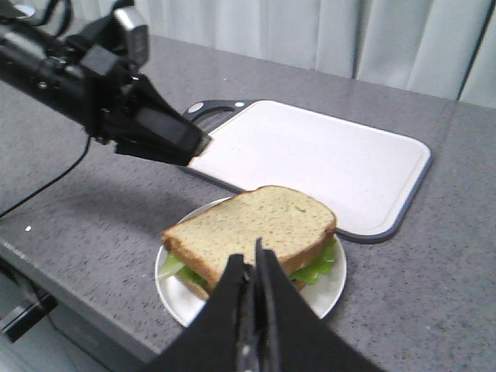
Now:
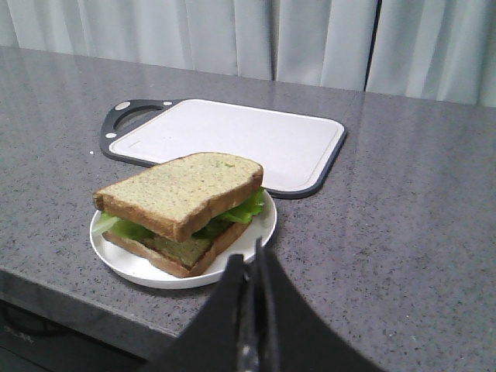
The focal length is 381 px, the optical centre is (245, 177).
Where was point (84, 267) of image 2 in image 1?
[147, 303]
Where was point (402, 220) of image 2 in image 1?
[489, 288]
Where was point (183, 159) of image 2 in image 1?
[252, 193]
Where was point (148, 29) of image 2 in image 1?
[225, 14]
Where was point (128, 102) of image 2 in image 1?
[201, 103]
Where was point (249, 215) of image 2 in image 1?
[317, 274]
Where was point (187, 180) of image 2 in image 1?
[254, 229]
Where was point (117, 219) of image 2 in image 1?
[182, 265]
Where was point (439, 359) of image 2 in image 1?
out of view
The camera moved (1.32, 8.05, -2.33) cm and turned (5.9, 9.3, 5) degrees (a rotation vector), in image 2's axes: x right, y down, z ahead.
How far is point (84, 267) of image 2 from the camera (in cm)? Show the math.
Match in image 1: (147, 303)
Lens distortion: small
With the camera's turn undone = (147, 303) rotated by (-5.9, -9.3, -5) degrees = (86, 369)
Shift in y = 369 - 267 = 102 px
Pixels from centre = 369 - 177 = 192 px
Depth = (focal length * move down - pixels from centre * move ahead) / shift = (381 * 8.05 - 192 * (-2.33)) / 102 = (3067.05 - (-447.36)) / 102 = 3514.41 / 102 = 34.5 cm
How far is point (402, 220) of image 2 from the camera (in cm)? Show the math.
Match in image 1: (489, 288)
Lens distortion: small
With the camera's turn undone = (489, 288) rotated by (-5.9, -9.3, -5) degrees = (425, 302)
Shift in y = 302 - 220 = 82 px
Pixels from centre = 302 - 177 = 125 px
Depth = (focal length * move down - pixels from centre * move ahead) / shift = (381 * 8.05 - 125 * (-2.33)) / 82 = (3067.05 - (-291.25)) / 82 = 3358.3 / 82 = 41.0 cm
